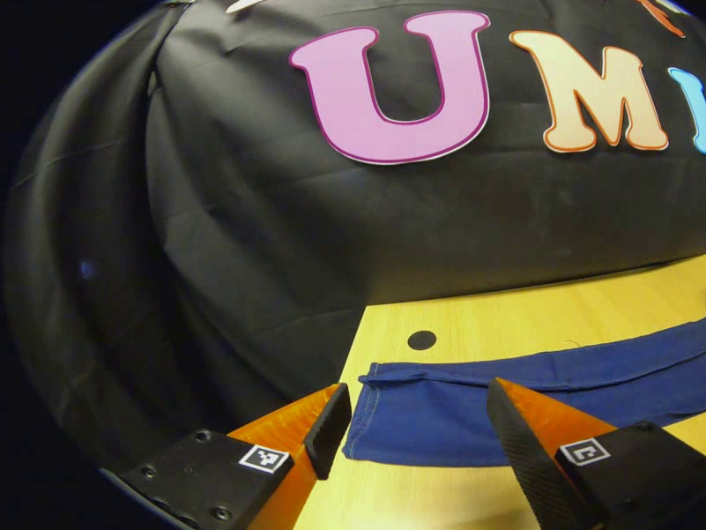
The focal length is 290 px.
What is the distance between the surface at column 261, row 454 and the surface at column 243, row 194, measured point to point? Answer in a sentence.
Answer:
In the real scene, the surface at column 261, row 454 and the surface at column 243, row 194 are separated by 544 mm, point to point.
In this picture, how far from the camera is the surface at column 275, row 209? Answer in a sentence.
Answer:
The estimated depth of the surface at column 275, row 209 from the camera is 529 mm.
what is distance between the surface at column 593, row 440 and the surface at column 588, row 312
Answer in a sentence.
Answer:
The Euclidean distance from the surface at column 593, row 440 to the surface at column 588, row 312 measures 497 mm.
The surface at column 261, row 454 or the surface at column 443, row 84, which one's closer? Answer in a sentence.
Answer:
Of the surface at column 443, row 84 and the surface at column 261, row 454, the shallower in depth is the surface at column 261, row 454.
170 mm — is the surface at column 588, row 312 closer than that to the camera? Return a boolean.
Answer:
false
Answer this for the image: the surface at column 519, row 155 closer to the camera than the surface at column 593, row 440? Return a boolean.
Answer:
false
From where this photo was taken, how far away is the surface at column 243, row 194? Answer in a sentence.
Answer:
From the lens, the surface at column 243, row 194 is about 526 mm away.
